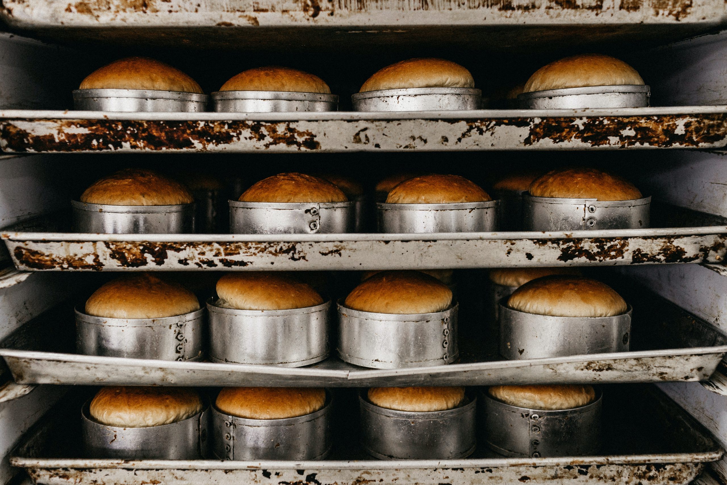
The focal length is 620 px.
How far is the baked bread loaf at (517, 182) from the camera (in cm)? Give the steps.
Opposite edges: (492, 187), (541, 173)
Physical span ≈ 5.8 cm
Apparent span = sqrt((541 - 492)^2 + (187 - 173)^2) = 51 px
Depth = focal length * physical span / apparent span = 620 * 5.8 / 51 = 70.5 cm
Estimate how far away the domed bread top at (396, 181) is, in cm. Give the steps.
Opposite edges: (375, 190), (420, 175)
Physical span ≈ 5.5 cm
Apparent span = sqrt((420 - 375)^2 + (190 - 175)^2) = 47 px
Depth = focal length * physical span / apparent span = 620 * 5.5 / 47 = 72.6 cm
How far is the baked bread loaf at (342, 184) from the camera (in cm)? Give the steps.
Opposite edges: (318, 175), (363, 194)
Physical span ≈ 5.6 cm
Apparent span = sqrt((363 - 318)^2 + (194 - 175)^2) = 49 px
Depth = focal length * physical span / apparent span = 620 * 5.6 / 49 = 70.9 cm
